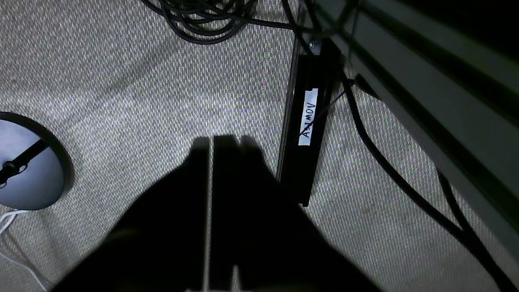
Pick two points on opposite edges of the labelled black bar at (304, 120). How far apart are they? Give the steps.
Real size ≈ 10.8 cm
Edge pixels: (283, 116), (326, 125)
Size in the image = √((326 − 283)² + (125 − 116)²) = 44 px
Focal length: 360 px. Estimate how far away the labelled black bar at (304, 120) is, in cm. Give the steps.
Distance from the camera = focal length × real size ÷ size in the image = 360 × 10.8 ÷ 44 = 88.4 cm
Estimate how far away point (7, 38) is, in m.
0.884
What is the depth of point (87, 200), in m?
1.186
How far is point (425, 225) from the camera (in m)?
1.071
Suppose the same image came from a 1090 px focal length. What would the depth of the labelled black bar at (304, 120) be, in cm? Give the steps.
Distance from the camera = focal length × real size ÷ size in the image = 1090 × 10.8 ÷ 44 = 267.5 cm
